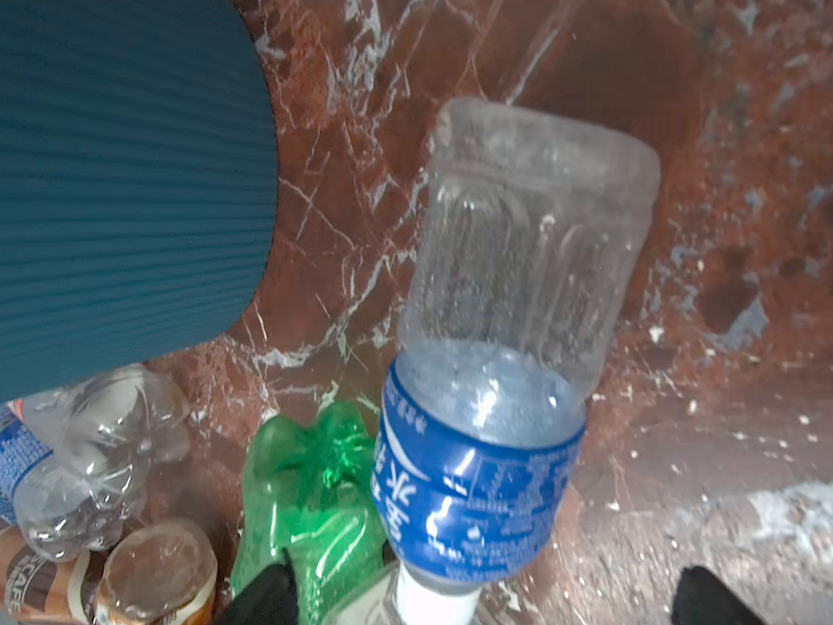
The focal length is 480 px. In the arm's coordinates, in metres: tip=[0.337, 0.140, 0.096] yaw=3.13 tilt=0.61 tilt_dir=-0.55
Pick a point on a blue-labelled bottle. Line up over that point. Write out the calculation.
Blue-labelled bottle: at (545, 185)
Spot straight below the gripper: (553, 487)
Error right in the image ≈ 0.002 m
Error up in the image ≈ 0.075 m
Image right, in the arm's axes = (cos(yaw), sin(yaw)) = (cos(3.13), sin(3.13)) = (-1.000, 0.012)
Image up, in the arm's axes = (-sin(yaw), cos(yaw)) = (-0.012, -1.000)
Move = error right × image right + error up × image up = 0.002 × (-1.000, 0.012) + 0.075 × (-0.012, -1.000) = (-0.003, -0.075) m
Target = tip + move = (0.337, 0.140) + (-0.003, -0.075) = (0.334, 0.065) m
Distance to move = √((-0.003)² + (-0.075)²) = 0.075 m
Lined up to begin with (within 0.02 m)? 0.075 ≥ 0.02, so no
